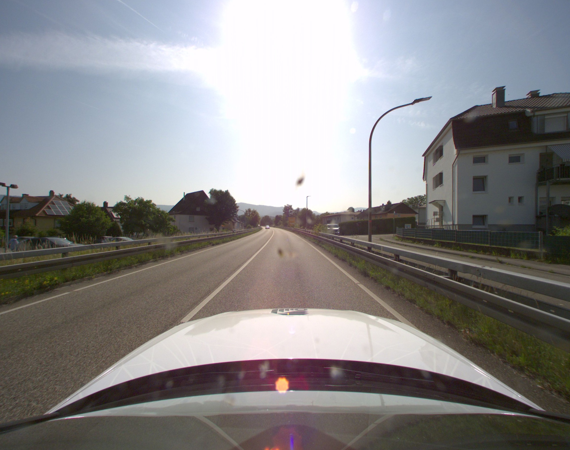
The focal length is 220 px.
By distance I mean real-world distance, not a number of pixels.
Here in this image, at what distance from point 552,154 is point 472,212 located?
6.45 m

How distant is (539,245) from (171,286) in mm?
15651

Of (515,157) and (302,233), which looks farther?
(302,233)

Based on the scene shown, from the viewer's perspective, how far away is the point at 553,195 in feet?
52.8

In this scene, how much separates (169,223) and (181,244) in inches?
611

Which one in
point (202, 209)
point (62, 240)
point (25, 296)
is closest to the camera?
point (25, 296)

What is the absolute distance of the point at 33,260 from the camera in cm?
604

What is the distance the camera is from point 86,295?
5.16 metres

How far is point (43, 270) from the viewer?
565 cm

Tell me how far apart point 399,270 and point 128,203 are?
27016 mm

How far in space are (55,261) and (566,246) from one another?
19.3m

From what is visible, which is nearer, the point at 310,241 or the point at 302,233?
the point at 310,241

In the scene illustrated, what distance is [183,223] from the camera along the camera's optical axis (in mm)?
55807

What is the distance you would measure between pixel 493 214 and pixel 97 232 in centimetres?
5394

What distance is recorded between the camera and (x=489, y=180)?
17.5 meters

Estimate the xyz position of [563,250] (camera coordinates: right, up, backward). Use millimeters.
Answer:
(12576, -1158, -9937)

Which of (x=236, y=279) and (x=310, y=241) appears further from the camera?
(x=310, y=241)

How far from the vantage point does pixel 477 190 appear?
18.0m

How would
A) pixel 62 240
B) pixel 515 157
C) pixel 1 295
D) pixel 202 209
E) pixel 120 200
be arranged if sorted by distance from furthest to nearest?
pixel 202 209, pixel 120 200, pixel 515 157, pixel 62 240, pixel 1 295

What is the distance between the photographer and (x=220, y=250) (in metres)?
14.1

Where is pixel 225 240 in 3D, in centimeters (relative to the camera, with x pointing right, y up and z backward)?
(-578, -145, -2144)

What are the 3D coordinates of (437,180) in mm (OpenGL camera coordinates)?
(16370, 4690, -23728)

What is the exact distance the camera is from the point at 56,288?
5735 millimetres
